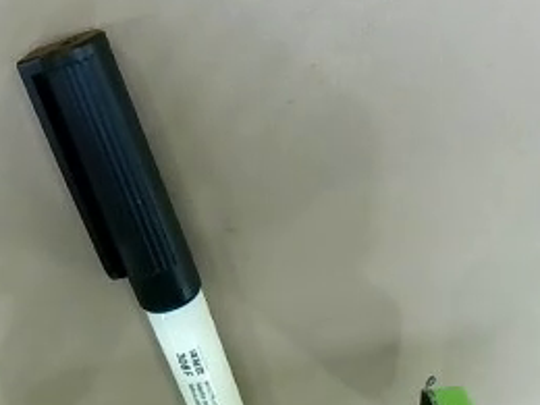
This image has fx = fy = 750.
how far away is pixel (183, 229) from the camera in this shot
In cm, please. -> 13.9 centimetres
how far away is pixel (260, 52) from the camera in this shot
In cm, please. -> 12.9 centimetres
how far away is pixel (387, 94) from the camera in this shot
In cm, please. -> 13.5 centimetres
how far away is pixel (271, 397) from the camera in this shot
In cm, please. -> 15.7 centimetres
how far away is pixel (497, 403) from the camera in this shot
In cm, please. -> 16.8 centimetres
how far away is pixel (406, 106) from the camera in this shot
In cm, please. -> 13.7 centimetres
Tell me how far into the scene pixel (420, 289) sits, measured from the camera. In cm, please. -> 15.2 centimetres
